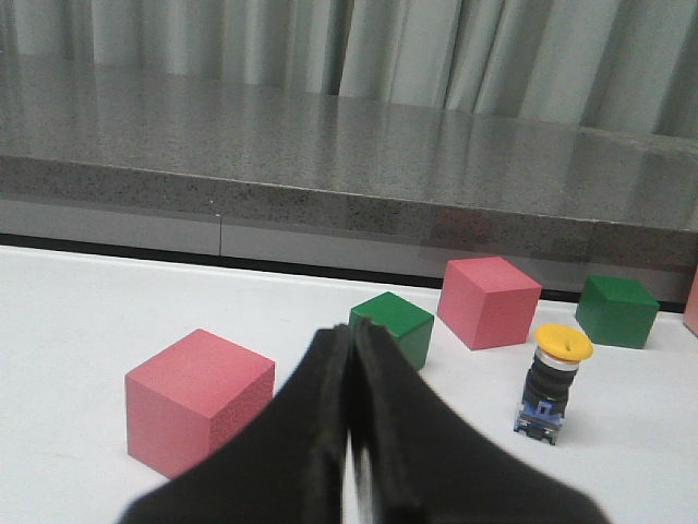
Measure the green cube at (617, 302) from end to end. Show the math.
Real size ≈ 6.4 cm
Edges: (613, 344), (620, 279)
Size in the image = √((620 − 613)² + (344 − 279)²) = 65 px
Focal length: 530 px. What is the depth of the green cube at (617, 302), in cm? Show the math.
Distance from the camera = focal length × real size ÷ size in the image = 530 × 6.4 ÷ 65 = 52.2 cm
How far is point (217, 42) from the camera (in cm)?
113.0
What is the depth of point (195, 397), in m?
0.294
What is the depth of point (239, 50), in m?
1.121
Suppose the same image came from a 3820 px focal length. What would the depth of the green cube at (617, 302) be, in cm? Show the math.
Distance from the camera = focal length × real size ÷ size in the image = 3820 × 6.4 ÷ 65 = 376.1 cm
